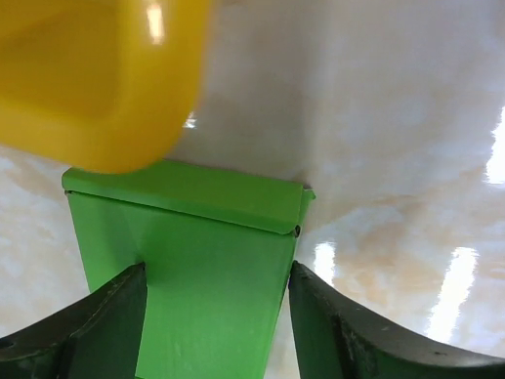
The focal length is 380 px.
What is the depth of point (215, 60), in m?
0.119
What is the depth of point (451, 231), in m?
0.135
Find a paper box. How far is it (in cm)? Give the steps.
Position in the image: (200, 282)
Opposite edges: (79, 246), (282, 299)
Apparent size = √((282 - 79)² + (299 - 246)²) = 210 px
Actual size ≈ 8.2 cm
Distance from the camera = focal length · actual size / apparent size = 380 · 8.2 / 210 = 14.8 cm
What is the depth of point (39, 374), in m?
0.060
